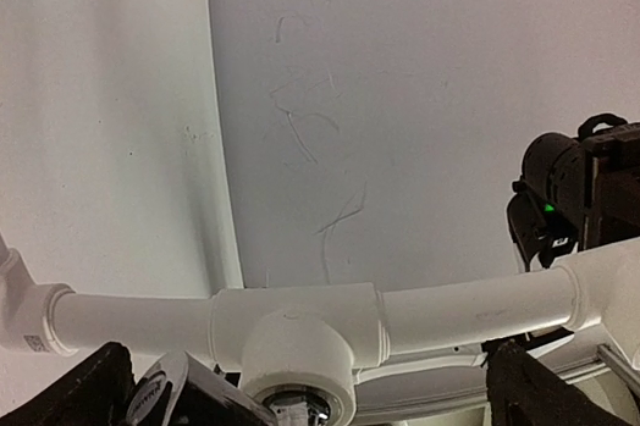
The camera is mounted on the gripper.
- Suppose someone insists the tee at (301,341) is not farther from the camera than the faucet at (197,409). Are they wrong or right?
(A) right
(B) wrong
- (B) wrong
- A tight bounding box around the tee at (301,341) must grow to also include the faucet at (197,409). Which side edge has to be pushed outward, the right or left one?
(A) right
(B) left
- (B) left
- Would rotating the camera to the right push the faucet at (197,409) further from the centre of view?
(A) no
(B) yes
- (B) yes
